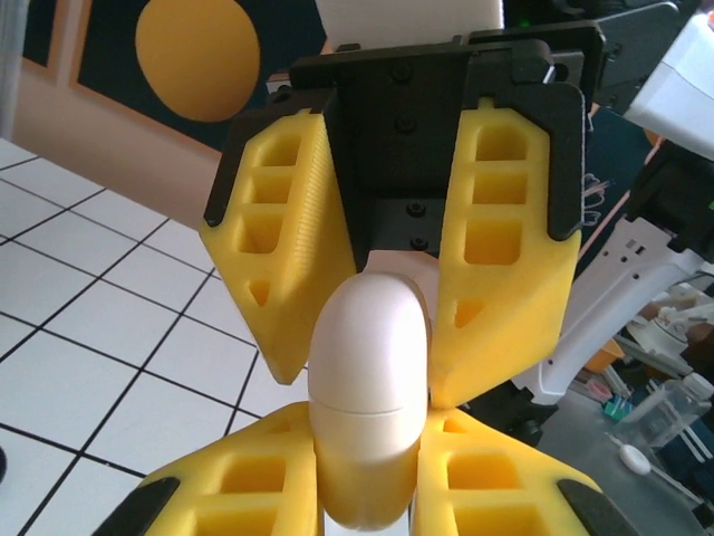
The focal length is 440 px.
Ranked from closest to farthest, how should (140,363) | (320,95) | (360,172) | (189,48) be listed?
(320,95) < (360,172) < (140,363) < (189,48)

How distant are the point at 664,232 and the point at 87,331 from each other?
54.1 centimetres

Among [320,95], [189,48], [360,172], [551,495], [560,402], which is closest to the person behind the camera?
[551,495]

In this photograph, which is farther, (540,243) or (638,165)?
(638,165)

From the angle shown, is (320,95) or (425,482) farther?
(320,95)

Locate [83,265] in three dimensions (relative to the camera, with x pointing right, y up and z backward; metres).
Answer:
(-0.314, 0.006, -0.506)

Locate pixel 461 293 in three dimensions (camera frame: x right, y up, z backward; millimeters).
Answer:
(20, -4, -83)

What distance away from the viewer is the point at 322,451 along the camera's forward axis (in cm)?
7.3

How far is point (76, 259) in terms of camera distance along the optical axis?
507 millimetres

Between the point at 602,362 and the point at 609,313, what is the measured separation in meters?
0.665

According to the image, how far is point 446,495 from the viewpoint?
60 millimetres

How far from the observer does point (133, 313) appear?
19.00 inches

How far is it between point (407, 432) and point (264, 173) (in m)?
0.069

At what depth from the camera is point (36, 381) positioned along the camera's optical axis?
370 millimetres

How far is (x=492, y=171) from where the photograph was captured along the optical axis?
0.302 feet

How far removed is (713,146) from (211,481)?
1.194 feet

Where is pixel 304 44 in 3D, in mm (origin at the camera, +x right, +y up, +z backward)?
(-72, 319, -618)

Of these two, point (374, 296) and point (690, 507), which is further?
point (690, 507)

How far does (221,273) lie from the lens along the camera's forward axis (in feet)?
0.321

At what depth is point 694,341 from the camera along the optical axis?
1.312 m

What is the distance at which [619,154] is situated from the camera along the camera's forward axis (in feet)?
2.198

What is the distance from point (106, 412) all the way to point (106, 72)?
511 mm

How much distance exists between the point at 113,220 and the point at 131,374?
0.891ft
